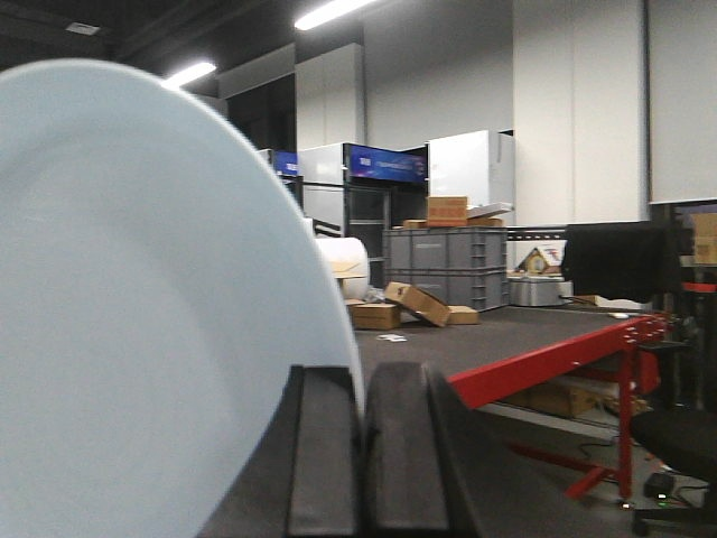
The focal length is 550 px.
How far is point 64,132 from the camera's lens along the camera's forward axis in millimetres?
154

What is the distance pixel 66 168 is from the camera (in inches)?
6.23

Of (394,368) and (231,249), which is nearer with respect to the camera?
(394,368)

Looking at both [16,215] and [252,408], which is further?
[16,215]

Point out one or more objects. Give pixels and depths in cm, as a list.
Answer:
- white plate (146, 303): 15.3 cm

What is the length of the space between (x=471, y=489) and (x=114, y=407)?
0.117m

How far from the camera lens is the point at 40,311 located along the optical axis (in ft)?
0.535

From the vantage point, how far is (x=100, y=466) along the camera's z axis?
0.153m

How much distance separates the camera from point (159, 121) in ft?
0.464

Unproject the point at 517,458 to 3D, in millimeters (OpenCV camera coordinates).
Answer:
(23, 30, 82)

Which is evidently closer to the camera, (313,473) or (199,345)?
(313,473)

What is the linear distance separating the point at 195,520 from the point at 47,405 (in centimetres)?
5.7

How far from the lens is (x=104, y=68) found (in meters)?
0.138

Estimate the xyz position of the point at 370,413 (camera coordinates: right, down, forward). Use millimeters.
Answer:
(2, 28, 94)

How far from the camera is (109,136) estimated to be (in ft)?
0.494

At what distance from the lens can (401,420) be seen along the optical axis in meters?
0.091

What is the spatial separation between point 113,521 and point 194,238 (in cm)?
8.0

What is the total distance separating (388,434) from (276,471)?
0.74 inches
